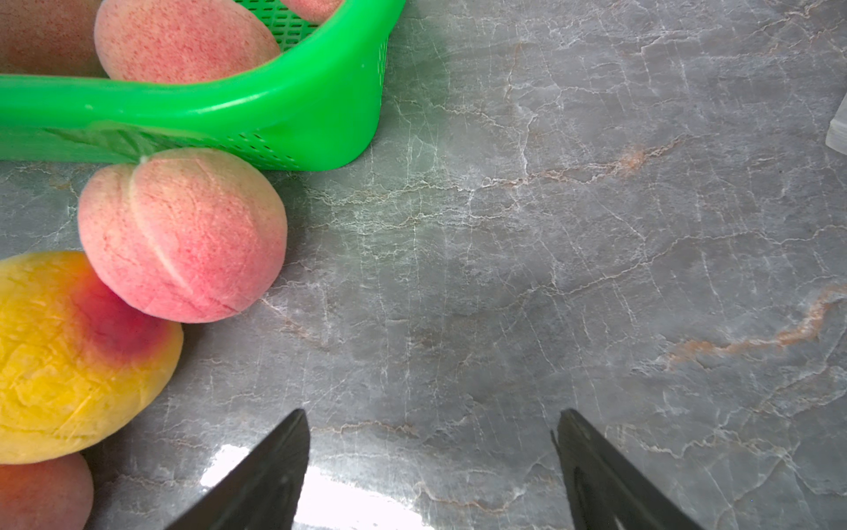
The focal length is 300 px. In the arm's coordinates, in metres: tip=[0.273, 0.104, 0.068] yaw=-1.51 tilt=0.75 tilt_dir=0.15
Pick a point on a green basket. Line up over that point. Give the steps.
Green basket: at (292, 115)
Where the gripper would land: (439, 400)
Error right in the image ≈ -0.041 m
Error up in the image ≈ 0.087 m
Image right, in the arm's axes = (cos(yaw), sin(yaw)) = (cos(-1.51), sin(-1.51)) = (0.061, -0.998)
Image up, in the arm's axes = (-sin(yaw), cos(yaw)) = (0.998, 0.061)
Move = error right × image right + error up × image up = -0.041 × (0.061, -0.998) + 0.087 × (0.998, 0.061) = (0.084, 0.046) m
New position = tip + move = (0.273, 0.104) + (0.084, 0.046) = (0.357, 0.150) m
Length of the move = √(0.084² + 0.046²) = 0.096 m
Lined up before the move (within 0.02 m)? 0.096 ≥ 0.02, so no
